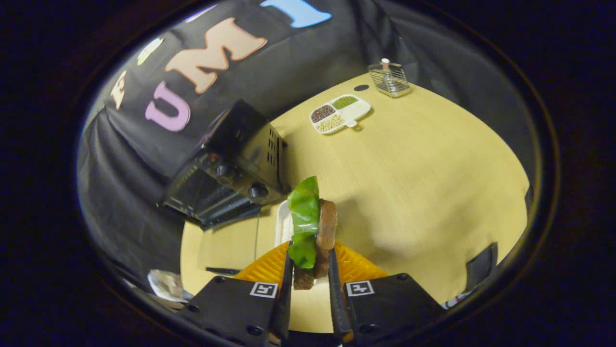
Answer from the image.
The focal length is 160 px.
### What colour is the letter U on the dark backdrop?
Light purple

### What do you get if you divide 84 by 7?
Dividing 84 by 7 gives 12.

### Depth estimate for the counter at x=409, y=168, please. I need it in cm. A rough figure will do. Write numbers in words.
Twenty-three centimetres.

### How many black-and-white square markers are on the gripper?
Two

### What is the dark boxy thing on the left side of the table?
It looks like a toaster oven.

